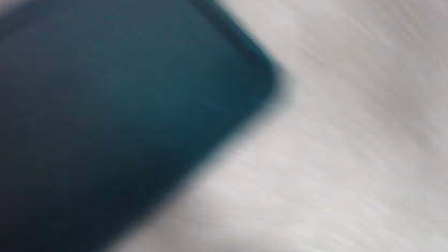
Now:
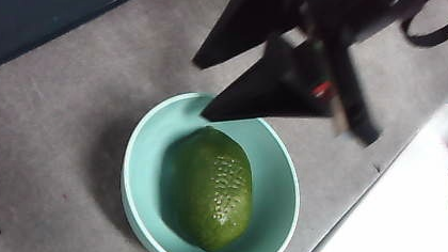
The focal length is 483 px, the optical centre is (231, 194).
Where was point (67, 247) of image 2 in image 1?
out of view
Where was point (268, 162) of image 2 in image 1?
out of view
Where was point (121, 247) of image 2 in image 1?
out of view
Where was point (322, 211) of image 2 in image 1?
out of view
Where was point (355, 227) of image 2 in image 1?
out of view
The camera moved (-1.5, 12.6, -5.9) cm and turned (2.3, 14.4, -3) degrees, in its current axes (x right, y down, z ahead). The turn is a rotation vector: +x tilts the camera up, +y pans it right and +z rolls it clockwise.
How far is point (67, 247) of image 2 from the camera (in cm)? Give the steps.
Same point in image 1: out of view, so can't triangulate
Depth ≈ 30.2 cm
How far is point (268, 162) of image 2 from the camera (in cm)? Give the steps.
Same point in image 1: out of view, so can't triangulate
Depth ≈ 34.4 cm
